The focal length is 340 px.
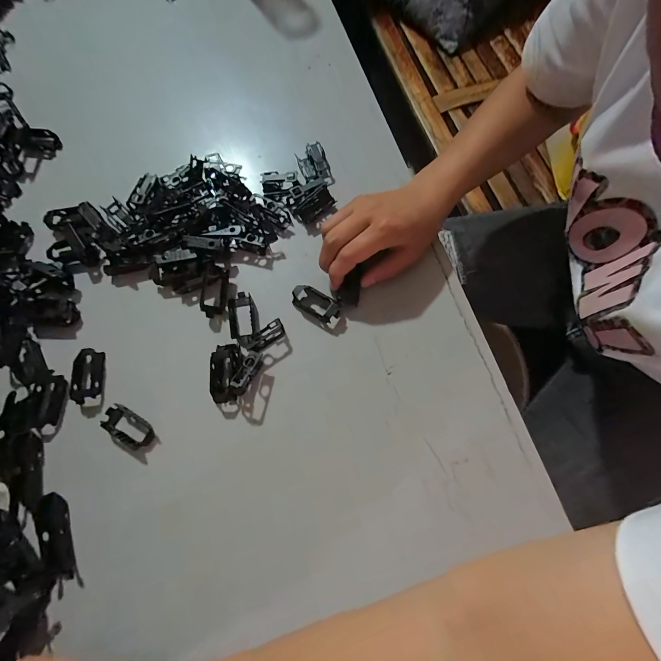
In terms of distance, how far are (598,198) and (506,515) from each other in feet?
0.809

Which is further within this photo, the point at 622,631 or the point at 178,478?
the point at 178,478

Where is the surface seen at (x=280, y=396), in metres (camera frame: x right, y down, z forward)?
(-0.049, 0.065, 0.330)

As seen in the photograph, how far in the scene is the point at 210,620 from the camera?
25.3 centimetres

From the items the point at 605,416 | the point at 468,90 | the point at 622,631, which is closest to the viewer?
the point at 622,631

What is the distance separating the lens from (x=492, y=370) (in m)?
0.302

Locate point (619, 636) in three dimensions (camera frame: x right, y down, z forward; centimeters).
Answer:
(11.0, 11.7, 12.8)

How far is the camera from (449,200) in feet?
1.062

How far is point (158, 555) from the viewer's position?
0.275 metres

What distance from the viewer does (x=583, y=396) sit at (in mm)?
404

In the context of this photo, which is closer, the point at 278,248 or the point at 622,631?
the point at 622,631

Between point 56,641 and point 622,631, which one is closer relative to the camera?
point 622,631

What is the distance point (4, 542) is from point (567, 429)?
553 millimetres

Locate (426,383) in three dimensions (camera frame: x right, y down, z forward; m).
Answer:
(0.091, 0.050, 0.320)

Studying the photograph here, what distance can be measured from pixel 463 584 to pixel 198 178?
1.369 feet

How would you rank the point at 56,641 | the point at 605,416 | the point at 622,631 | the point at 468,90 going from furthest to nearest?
the point at 468,90
the point at 605,416
the point at 56,641
the point at 622,631

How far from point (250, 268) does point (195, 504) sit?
22.6 centimetres

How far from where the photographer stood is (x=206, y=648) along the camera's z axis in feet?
0.790

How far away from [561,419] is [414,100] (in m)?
0.693

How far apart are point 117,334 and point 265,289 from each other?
45.7cm

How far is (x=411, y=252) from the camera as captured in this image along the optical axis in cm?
31.8

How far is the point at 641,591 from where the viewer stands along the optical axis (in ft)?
0.389

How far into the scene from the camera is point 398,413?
1.046ft
